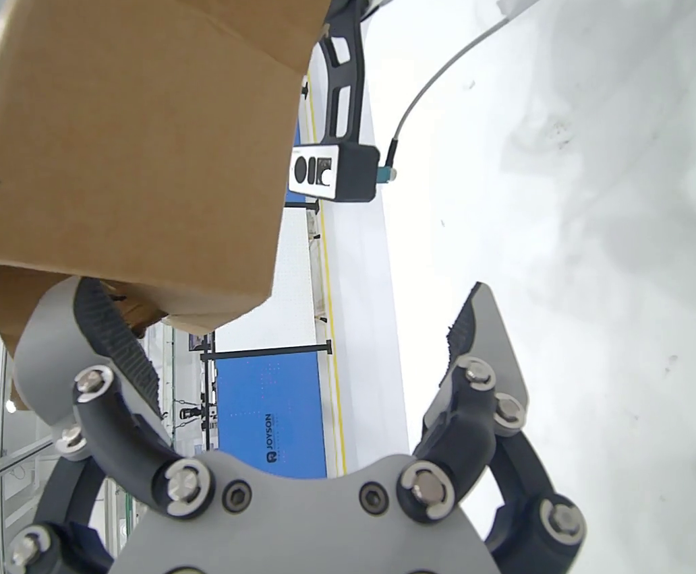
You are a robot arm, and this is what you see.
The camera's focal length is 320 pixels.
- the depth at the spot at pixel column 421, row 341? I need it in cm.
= 49.0
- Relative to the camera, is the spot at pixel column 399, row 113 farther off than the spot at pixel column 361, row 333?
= No
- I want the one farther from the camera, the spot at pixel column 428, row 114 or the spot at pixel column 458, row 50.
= spot at pixel column 428, row 114
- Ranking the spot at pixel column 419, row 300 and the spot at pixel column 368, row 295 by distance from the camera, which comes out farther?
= spot at pixel column 368, row 295
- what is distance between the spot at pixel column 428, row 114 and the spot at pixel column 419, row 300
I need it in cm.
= 25.9
